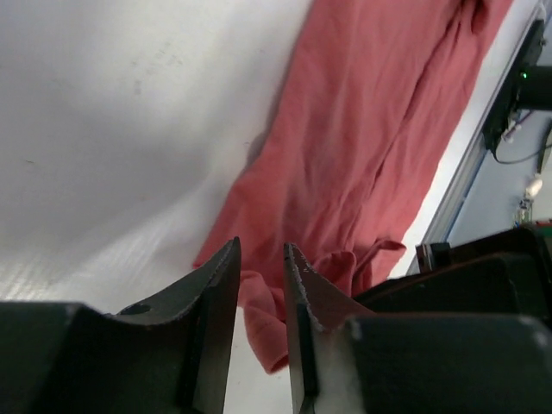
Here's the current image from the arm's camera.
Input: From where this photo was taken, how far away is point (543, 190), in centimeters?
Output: 89.1 centimeters.
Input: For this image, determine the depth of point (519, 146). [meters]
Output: 0.676 meters.
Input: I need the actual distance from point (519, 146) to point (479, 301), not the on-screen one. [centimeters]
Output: 72.7 centimeters.
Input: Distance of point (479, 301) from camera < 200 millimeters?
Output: Yes.
